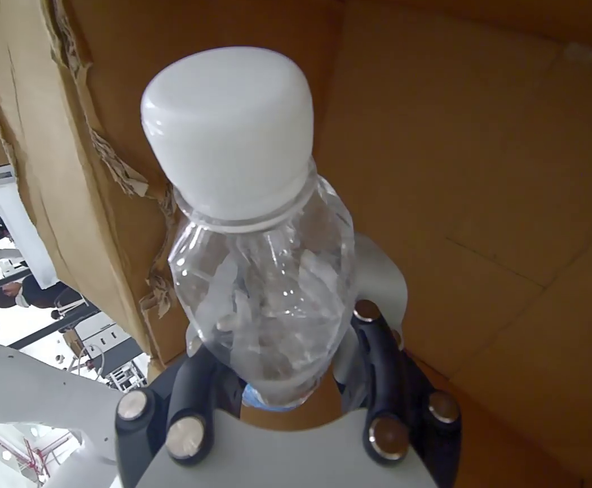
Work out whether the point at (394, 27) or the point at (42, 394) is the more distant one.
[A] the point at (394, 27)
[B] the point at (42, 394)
[B]
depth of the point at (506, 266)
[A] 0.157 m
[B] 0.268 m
[A]
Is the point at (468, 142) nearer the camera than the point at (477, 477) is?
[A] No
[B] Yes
[B]
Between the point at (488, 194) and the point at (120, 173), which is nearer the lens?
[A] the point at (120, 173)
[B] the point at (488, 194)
[A]
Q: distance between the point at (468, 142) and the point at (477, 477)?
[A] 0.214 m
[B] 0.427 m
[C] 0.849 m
[A]
